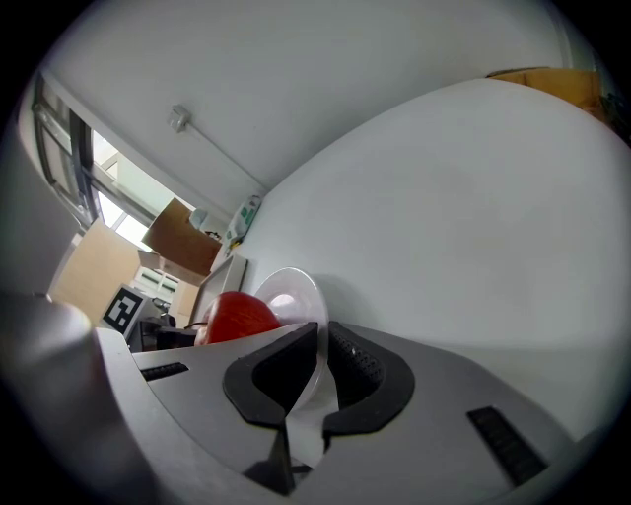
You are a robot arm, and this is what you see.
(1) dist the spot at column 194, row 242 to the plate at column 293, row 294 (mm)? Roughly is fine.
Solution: 888 millimeters
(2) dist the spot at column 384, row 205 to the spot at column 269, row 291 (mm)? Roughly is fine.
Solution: 162 millimeters
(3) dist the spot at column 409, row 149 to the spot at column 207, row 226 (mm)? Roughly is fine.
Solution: 663 millimeters
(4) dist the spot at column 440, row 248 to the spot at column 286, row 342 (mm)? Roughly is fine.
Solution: 126 millimeters
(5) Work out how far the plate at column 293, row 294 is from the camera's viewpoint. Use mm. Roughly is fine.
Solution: 149 millimeters
